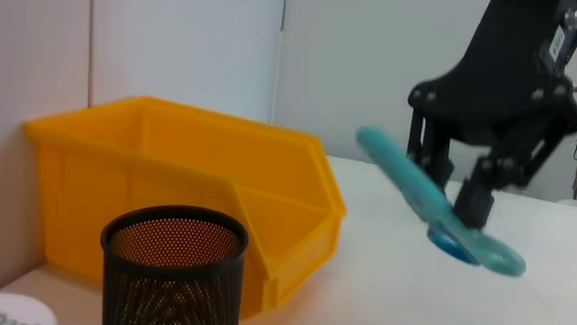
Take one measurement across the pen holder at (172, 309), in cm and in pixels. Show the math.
True size: about 7.5 cm
Opposite edges: (103, 299), (240, 299)
Size in the image = 240 - 103 = 137 px
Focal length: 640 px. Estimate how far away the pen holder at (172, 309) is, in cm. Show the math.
Distance from the camera = focal length * true size / size in the image = 640 * 7.5 / 137 = 35.0 cm
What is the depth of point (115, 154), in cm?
44.9
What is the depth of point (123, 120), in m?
0.570
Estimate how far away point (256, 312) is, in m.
0.437
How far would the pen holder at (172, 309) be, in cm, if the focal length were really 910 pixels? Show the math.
Distance from the camera = focal length * true size / size in the image = 910 * 7.5 / 137 = 49.8 cm
